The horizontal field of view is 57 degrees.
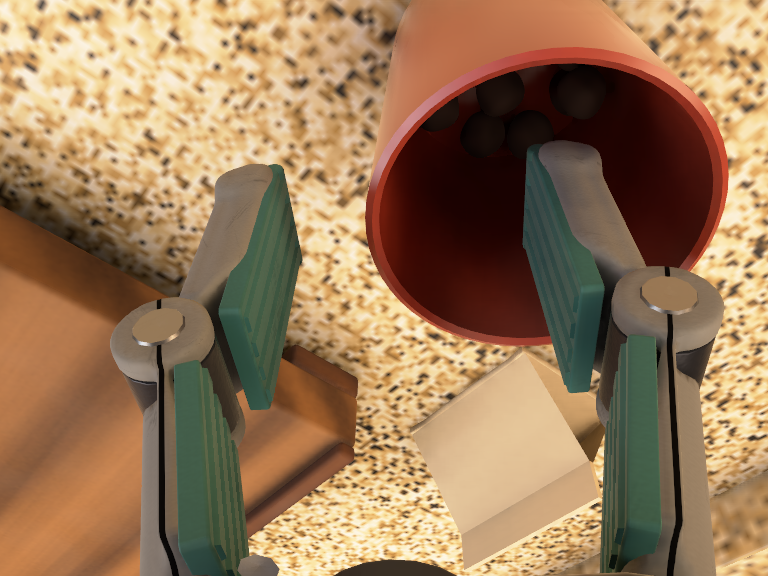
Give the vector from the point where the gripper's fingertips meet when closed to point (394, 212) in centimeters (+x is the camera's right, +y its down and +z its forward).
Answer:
(-0.3, -0.7, 0.9)

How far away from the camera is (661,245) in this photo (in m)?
0.14

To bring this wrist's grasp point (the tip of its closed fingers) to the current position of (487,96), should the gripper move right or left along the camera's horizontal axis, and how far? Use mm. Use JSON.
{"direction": "right", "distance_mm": 20}

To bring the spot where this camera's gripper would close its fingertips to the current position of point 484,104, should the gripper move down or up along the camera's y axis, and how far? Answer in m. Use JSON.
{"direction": "up", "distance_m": 0.037}

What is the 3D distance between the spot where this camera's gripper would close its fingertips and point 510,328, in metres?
0.03

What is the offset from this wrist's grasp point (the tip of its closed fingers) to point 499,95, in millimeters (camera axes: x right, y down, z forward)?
(23, -38, 34)

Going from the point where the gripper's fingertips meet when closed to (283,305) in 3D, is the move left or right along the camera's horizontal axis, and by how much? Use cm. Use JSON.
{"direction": "left", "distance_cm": 2.4}

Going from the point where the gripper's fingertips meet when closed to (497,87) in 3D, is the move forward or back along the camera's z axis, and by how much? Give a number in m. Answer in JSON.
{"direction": "forward", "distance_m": 0.034}

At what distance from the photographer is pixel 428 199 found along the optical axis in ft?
0.55

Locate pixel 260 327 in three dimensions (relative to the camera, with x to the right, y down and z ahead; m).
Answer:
(-0.020, 0.007, 0.115)

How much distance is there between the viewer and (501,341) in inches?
5.73

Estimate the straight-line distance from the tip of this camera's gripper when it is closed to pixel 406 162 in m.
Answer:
0.04

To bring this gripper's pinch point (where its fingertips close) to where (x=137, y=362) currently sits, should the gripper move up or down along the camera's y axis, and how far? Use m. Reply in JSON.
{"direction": "down", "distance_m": 0.019}

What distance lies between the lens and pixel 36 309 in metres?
0.20

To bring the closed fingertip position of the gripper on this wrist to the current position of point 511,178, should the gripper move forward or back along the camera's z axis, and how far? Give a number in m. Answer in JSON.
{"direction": "forward", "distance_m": 0.049}

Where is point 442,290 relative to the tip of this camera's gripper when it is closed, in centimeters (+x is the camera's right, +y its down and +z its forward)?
(0.8, 0.9, 1.2)

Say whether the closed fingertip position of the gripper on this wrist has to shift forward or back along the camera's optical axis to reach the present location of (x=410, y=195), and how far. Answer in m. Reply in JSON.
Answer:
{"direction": "forward", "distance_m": 0.024}

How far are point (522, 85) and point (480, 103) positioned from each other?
1.1cm
